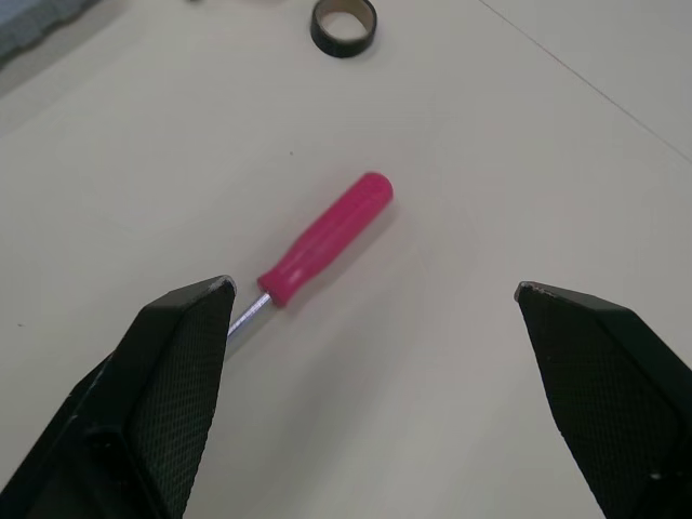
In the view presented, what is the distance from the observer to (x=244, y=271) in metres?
0.21

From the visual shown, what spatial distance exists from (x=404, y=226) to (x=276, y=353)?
0.09 metres

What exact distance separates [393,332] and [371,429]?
0.05 metres

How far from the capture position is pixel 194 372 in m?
0.07

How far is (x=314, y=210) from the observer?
0.22m

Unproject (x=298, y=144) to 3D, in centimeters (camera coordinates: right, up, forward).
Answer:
(-2.6, 6.4, 23.2)

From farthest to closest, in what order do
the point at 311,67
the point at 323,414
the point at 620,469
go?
1. the point at 311,67
2. the point at 323,414
3. the point at 620,469

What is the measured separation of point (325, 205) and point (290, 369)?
8.6 centimetres

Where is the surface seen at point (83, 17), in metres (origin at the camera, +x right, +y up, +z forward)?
(-0.139, 0.129, 0.220)

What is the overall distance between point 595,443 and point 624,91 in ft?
1.04

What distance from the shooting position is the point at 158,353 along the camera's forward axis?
2.49 inches

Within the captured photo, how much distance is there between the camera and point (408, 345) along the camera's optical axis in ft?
0.69

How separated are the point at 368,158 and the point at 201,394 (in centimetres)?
18.3

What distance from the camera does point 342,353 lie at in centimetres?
20.3

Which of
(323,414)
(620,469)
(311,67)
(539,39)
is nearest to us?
(620,469)

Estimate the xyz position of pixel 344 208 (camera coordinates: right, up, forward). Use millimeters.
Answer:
(-1, 26, 207)

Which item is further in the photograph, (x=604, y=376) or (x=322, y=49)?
(x=322, y=49)

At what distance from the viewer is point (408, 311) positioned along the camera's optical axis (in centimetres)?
21.5

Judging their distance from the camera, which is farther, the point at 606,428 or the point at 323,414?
the point at 323,414

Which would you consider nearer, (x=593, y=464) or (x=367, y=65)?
(x=593, y=464)

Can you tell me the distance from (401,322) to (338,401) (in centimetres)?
4.9

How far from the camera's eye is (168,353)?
0.06m

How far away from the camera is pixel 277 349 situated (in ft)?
0.65
